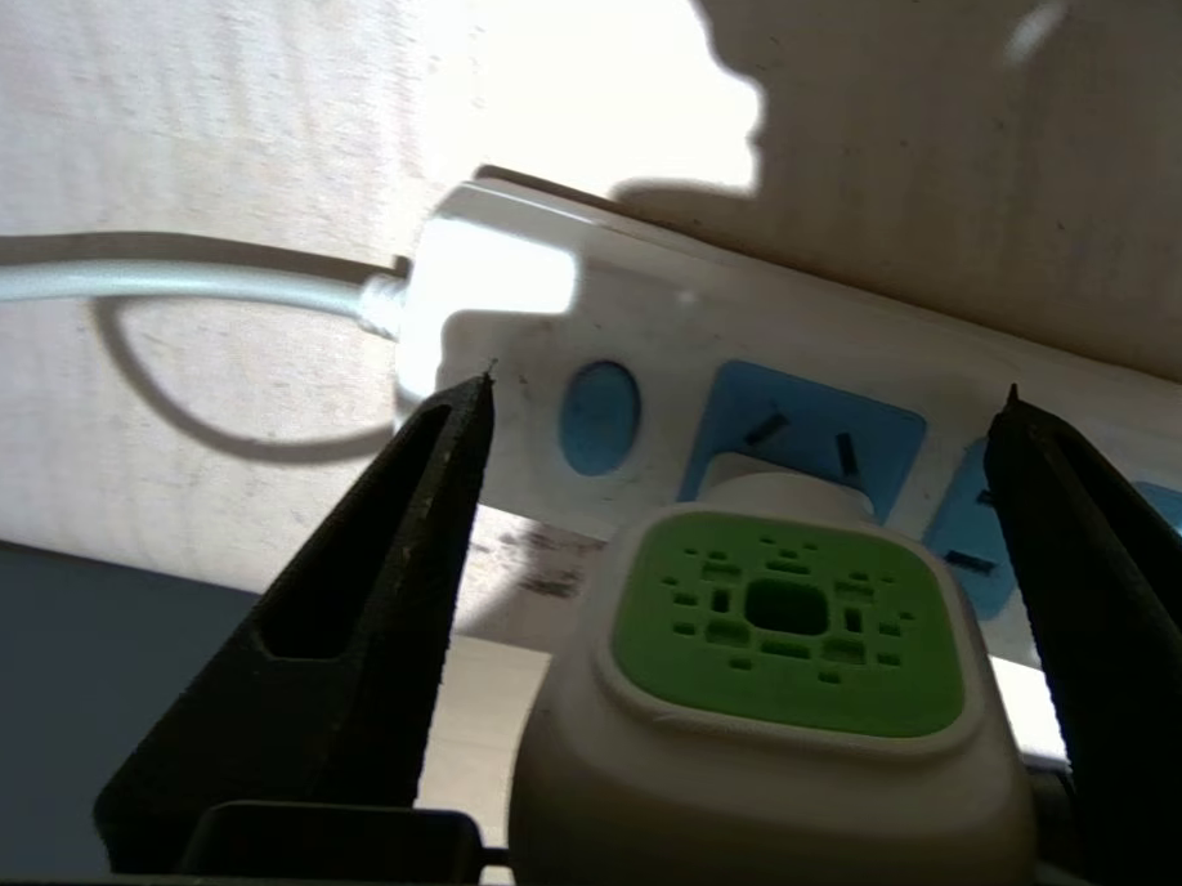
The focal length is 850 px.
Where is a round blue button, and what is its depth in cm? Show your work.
Pixel: (601, 394)
Endpoints: (560, 416), (637, 420)
Apparent span = sqrt((637 - 560)**2 + (420 - 416)**2) = 77 px
True span ~ 1.4 cm
Depth = focal length * true span / apparent span = 850 * 1.4 / 77 = 15.5 cm
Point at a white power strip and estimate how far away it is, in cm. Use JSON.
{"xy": [676, 353], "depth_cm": 14.1}
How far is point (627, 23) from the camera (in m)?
0.143
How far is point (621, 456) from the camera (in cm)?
15.3
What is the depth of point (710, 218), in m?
0.156
